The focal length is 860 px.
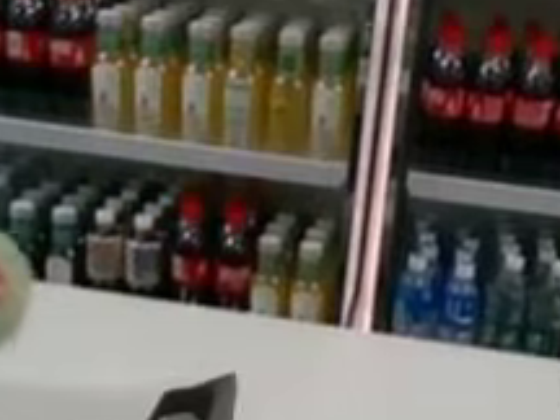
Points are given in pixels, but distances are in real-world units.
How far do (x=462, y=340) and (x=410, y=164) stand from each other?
1.049 ft

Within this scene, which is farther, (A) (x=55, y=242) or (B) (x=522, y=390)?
(A) (x=55, y=242)

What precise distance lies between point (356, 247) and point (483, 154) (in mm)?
272

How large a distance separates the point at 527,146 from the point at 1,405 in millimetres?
1071

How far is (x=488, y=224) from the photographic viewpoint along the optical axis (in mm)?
1609

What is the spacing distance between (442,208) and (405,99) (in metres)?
0.407

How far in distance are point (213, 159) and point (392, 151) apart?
0.307m

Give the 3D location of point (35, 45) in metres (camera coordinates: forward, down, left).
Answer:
(1.486, -0.262, 0.384)

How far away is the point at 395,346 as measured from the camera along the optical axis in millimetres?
596

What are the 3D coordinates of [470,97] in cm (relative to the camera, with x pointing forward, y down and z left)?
(137.5, -18.3, -31.1)

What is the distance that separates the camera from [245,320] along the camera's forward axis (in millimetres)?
623

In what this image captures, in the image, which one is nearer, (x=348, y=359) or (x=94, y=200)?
(x=348, y=359)

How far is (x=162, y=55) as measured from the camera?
4.804ft

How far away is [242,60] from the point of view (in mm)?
1438

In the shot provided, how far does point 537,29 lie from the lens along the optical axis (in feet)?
4.789

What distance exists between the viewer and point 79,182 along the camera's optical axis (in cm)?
171.8

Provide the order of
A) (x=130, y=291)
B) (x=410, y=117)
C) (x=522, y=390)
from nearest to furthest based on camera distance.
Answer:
(x=522, y=390)
(x=410, y=117)
(x=130, y=291)

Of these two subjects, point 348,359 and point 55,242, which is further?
point 55,242

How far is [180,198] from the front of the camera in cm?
157.8

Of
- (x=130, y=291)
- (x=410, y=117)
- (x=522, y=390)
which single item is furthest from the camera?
(x=130, y=291)

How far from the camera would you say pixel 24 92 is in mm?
1525

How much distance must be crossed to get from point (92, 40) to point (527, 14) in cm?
77.6

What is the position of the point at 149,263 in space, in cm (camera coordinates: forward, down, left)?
(152.8, 9.3, 21.6)
